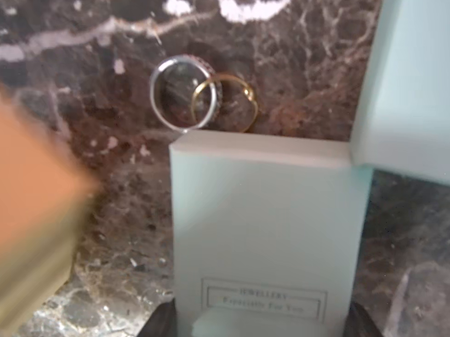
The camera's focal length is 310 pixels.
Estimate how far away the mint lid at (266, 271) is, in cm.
8.4
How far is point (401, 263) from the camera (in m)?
0.099
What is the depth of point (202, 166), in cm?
7.8
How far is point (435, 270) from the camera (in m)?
0.097
